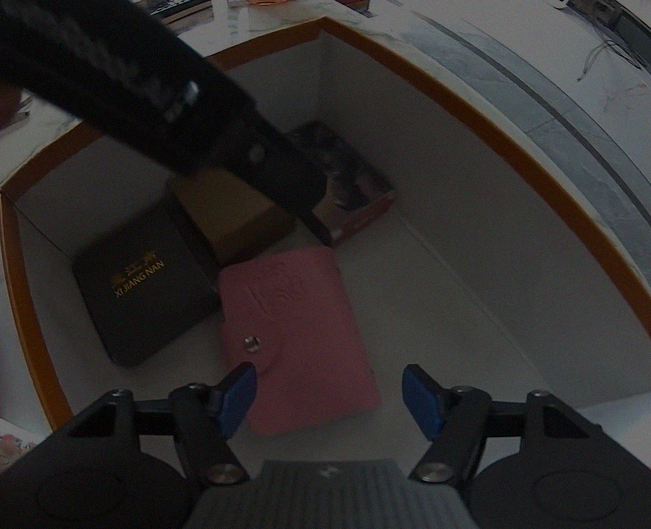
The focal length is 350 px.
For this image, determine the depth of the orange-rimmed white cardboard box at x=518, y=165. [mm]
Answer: Roughly 150 mm.
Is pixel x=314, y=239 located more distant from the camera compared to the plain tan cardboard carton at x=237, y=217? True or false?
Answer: True.
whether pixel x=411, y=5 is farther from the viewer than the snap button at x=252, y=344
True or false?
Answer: True.
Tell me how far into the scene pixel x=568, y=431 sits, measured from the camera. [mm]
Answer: Roughly 61 mm.
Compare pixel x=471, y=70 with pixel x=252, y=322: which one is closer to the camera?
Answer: Pixel x=252, y=322.
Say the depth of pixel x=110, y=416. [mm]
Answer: Roughly 72 mm.
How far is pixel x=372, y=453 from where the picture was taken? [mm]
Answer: Roughly 193 mm.
